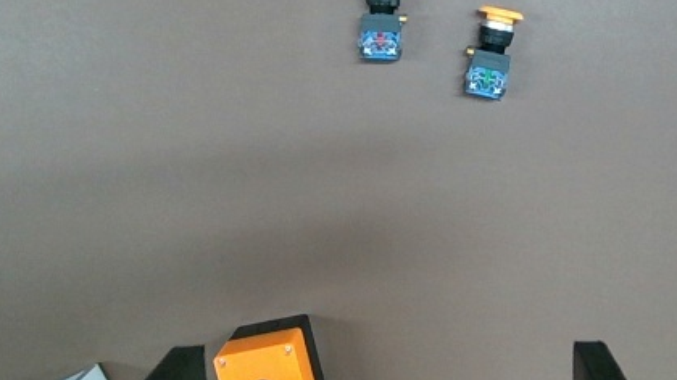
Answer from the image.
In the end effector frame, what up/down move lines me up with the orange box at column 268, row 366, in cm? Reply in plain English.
In the end effector frame, the vertical misalignment between the approach axis and the orange box is 18.6 cm down.

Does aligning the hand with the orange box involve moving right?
no

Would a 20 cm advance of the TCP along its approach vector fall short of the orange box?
yes

